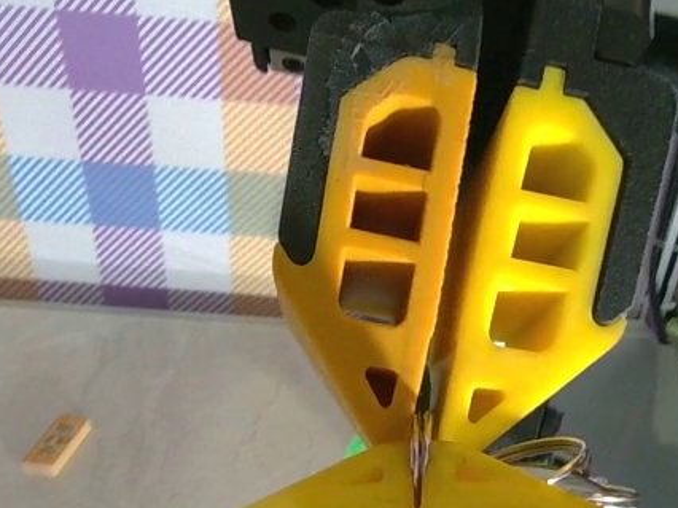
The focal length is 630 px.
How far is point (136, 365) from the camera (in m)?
0.685
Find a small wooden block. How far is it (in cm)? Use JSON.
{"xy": [61, 440], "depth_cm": 56.7}
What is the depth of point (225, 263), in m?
0.830
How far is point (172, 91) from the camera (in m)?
0.722
